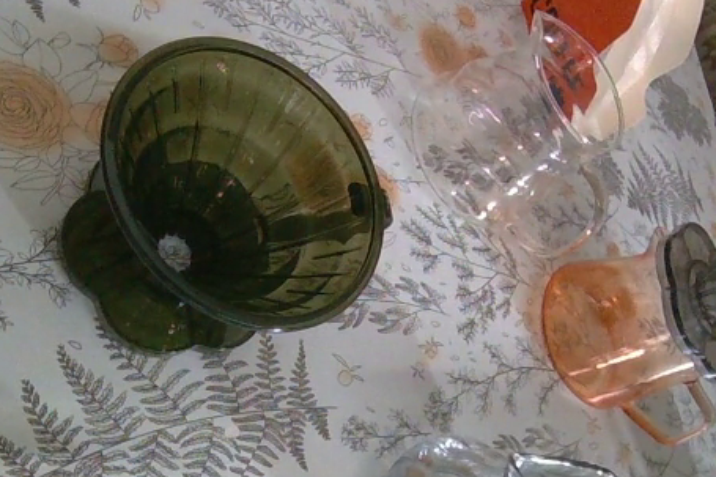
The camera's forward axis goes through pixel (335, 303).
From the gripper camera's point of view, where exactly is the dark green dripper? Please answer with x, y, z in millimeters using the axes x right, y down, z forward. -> (-46, -48, 265)
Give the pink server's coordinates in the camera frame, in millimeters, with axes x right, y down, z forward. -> (177, 20, 387)
